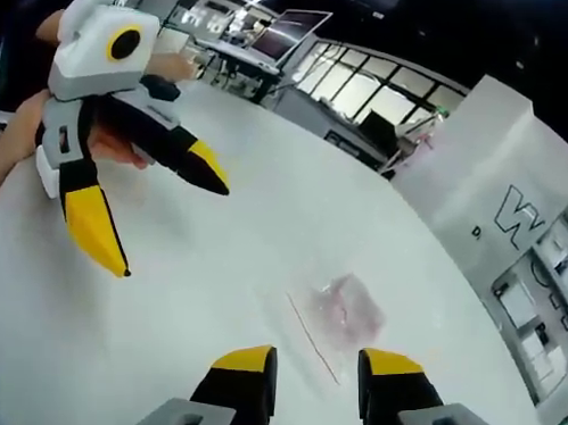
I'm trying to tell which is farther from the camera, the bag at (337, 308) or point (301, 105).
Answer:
I'd go with point (301, 105).
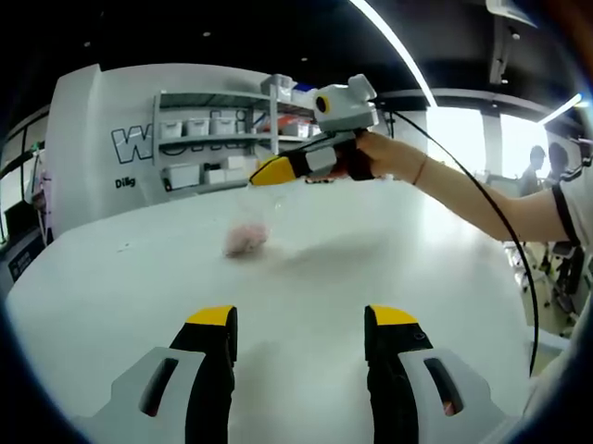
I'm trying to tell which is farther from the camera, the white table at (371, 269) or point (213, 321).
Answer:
I'd go with the white table at (371, 269).
